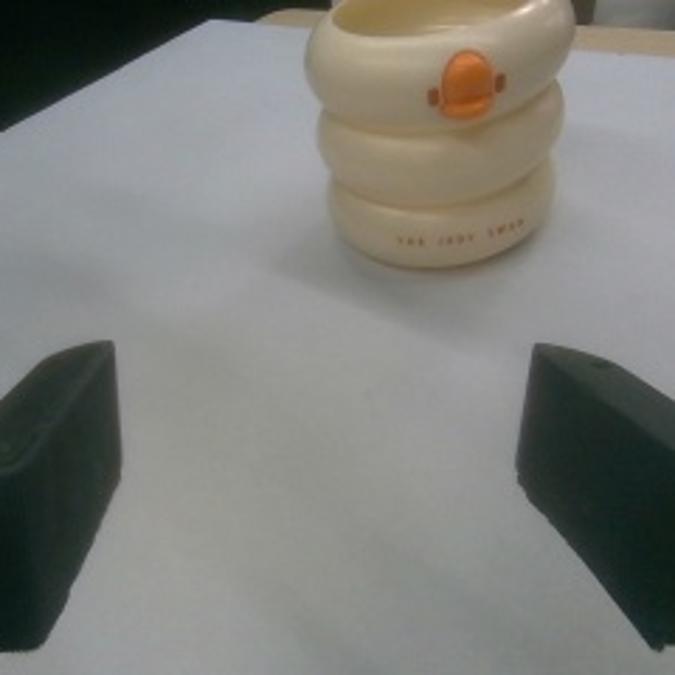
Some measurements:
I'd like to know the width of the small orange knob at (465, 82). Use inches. 0.9 inches.
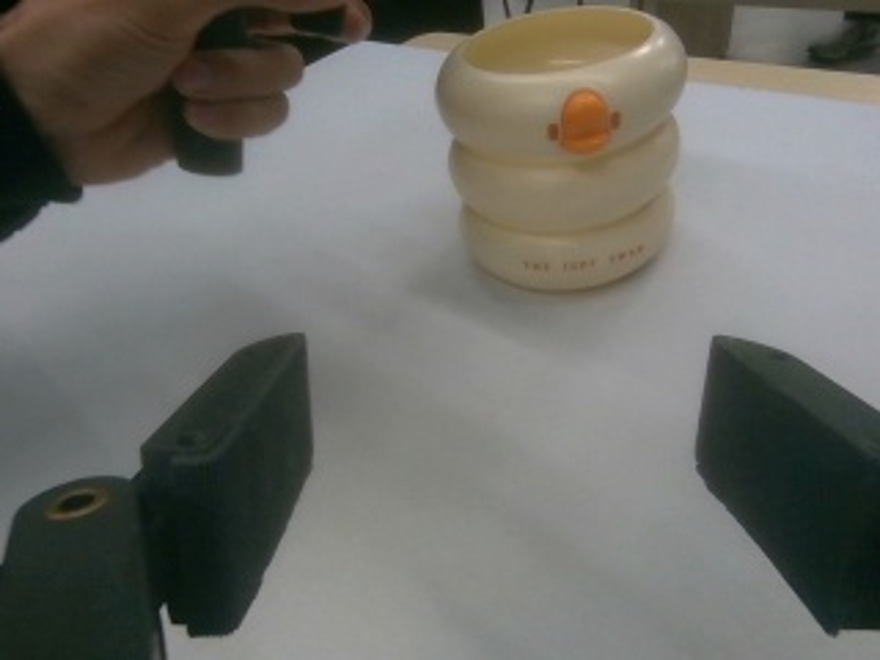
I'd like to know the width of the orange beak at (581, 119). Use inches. 0.8 inches.
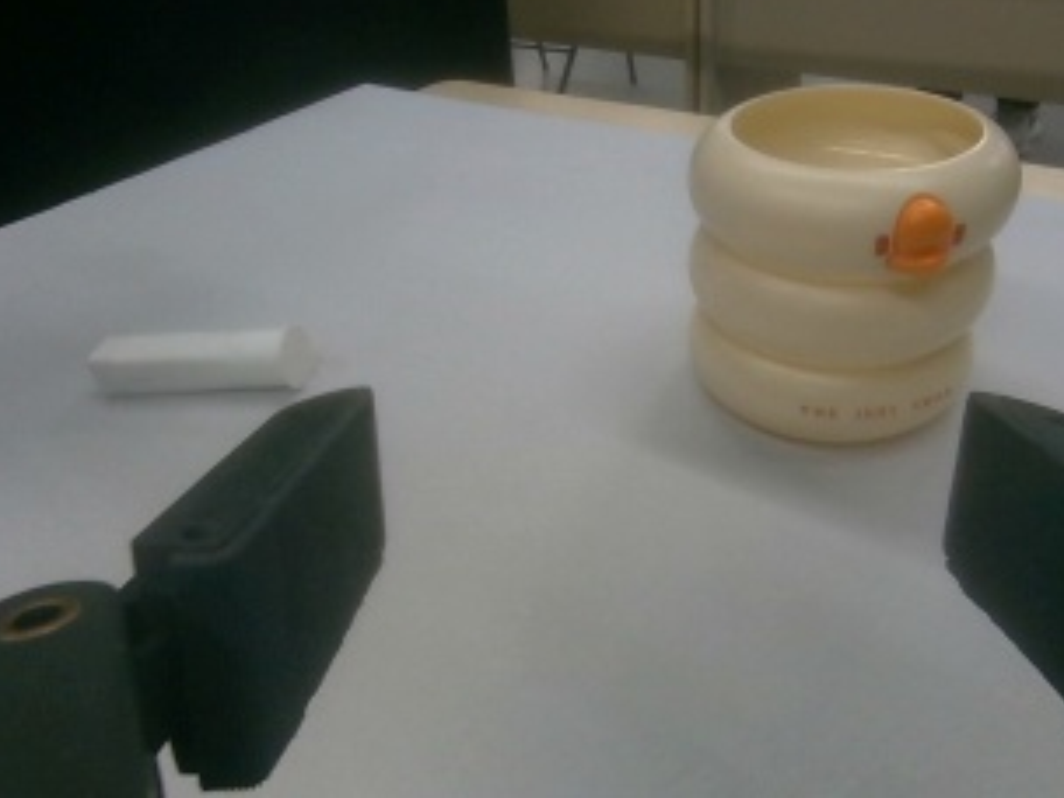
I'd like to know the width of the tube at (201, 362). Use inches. 1.0 inches.
